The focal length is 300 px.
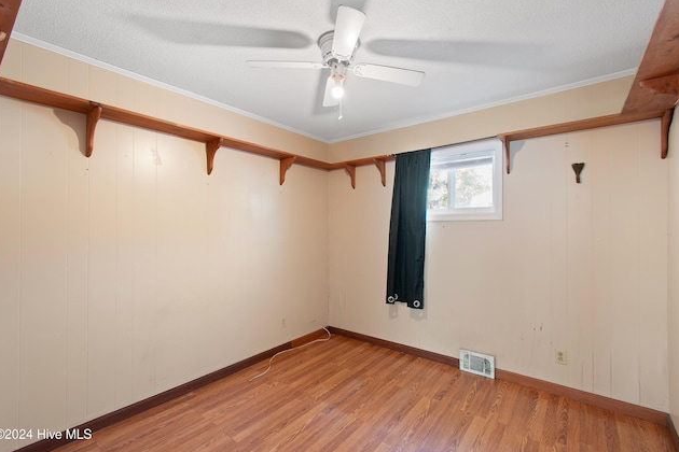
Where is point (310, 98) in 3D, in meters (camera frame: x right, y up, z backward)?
(-0.25, 1.12, -2.61)

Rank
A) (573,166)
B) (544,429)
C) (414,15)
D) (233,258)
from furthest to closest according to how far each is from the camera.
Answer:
(233,258)
(573,166)
(544,429)
(414,15)

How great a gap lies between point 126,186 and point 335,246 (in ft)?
7.62

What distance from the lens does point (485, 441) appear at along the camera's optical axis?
1.90 meters

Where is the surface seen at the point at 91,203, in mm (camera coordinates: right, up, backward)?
(-1673, 149, -2004)

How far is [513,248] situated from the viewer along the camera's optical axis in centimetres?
261

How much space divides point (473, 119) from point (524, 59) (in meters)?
0.82

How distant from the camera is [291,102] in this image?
2707 mm

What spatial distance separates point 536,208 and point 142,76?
10.8ft

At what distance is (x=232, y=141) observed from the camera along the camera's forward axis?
105 inches

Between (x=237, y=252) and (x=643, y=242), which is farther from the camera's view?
(x=237, y=252)

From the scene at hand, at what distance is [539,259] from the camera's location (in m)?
2.49

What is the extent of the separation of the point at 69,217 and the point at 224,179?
1.16 metres

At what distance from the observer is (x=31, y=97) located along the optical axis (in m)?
1.75

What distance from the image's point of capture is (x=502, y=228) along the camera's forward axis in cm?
267

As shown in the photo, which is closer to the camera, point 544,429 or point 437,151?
point 544,429

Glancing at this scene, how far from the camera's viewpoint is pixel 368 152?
3.55 m

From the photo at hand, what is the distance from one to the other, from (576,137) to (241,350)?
343 cm

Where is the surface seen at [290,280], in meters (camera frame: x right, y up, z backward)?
(-0.56, -0.62, -3.40)

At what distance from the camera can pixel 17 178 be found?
5.73 ft

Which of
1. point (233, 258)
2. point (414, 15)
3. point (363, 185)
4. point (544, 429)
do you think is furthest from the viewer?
point (363, 185)

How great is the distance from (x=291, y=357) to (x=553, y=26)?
335cm

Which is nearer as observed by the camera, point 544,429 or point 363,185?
point 544,429
